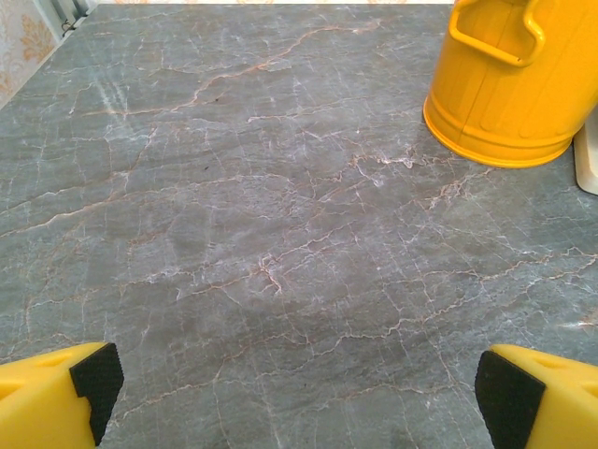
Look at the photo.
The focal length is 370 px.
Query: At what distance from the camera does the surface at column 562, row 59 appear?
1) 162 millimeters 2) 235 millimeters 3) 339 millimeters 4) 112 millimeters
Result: 1)
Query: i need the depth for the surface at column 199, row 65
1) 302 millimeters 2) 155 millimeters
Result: 1)
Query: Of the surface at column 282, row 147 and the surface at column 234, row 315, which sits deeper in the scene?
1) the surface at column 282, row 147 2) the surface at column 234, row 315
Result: 1)
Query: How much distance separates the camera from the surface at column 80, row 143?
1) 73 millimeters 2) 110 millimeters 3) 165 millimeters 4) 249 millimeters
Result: 4)
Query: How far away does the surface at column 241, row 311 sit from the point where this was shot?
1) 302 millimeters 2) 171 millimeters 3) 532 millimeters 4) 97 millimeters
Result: 2)
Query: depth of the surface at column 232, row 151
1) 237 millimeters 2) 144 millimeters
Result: 1)
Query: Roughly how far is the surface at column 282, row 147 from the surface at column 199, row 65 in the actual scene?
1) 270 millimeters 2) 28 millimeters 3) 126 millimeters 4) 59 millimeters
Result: 3)
